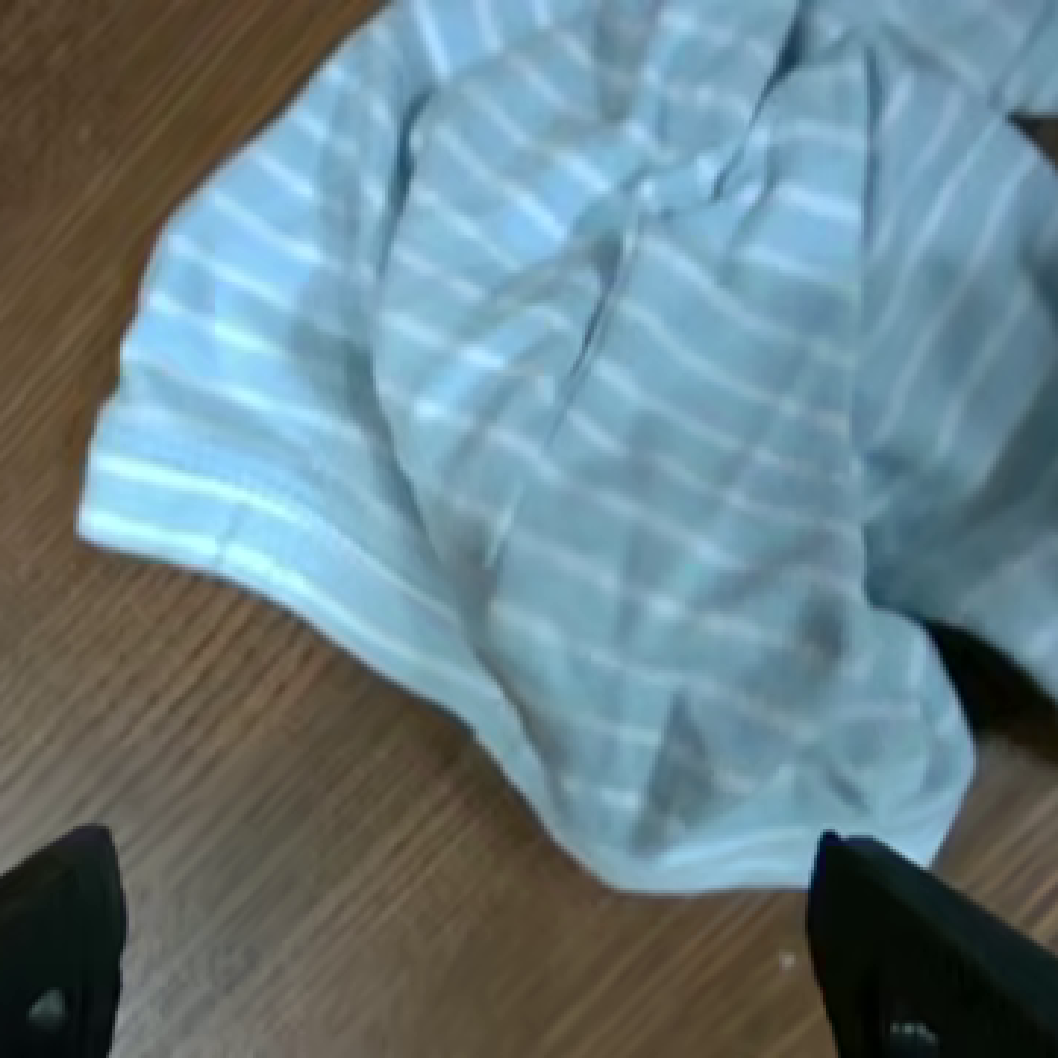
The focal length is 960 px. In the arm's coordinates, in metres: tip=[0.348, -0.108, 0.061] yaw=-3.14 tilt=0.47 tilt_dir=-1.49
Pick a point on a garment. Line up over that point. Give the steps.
Garment: pixel (662, 377)
Spot straight below the gripper: (503, 748)
Gap right in the picture ≈ 0.025 m
Gap up in the picture ≈ 0.062 m
Picture right, in the arm's axes = (cos(yaw), sin(yaw)) = (cos(-3.14), sin(-3.14)) = (-1.000, -0.002)
Picture up, in the arm's axes = (-sin(yaw), cos(yaw)) = (0.002, -1.000)
Move = gap right × picture right + gap up × picture up = 0.025 × (-1.000, -0.002) + 0.062 × (0.002, -1.000) = (-0.025, -0.062) m
Target = tip + move = (0.348, -0.108) + (-0.025, -0.062) = (0.323, -0.170) m
Length of the move = √((-0.025)² + (-0.062)²) = 0.067 m
Lined up to begin with (within 0.02 m)? 0.067 ≥ 0.02, so no
